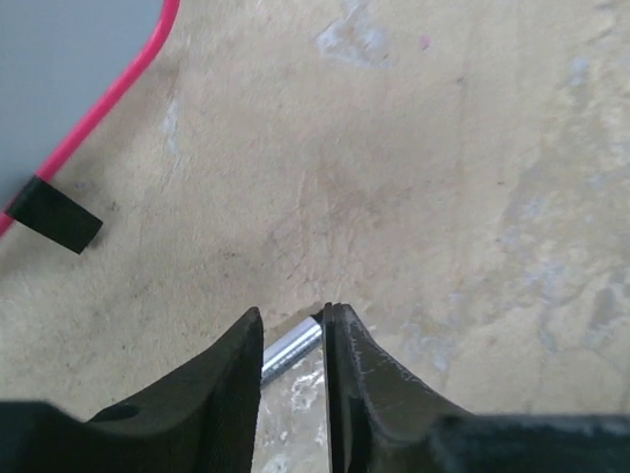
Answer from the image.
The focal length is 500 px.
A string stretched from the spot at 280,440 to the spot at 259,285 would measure 5.9 cm.
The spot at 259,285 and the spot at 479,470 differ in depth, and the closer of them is the spot at 479,470.
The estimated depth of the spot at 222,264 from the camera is 18.2 cm.
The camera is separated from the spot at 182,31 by 18.0 cm.
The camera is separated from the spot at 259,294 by 18.6 cm.
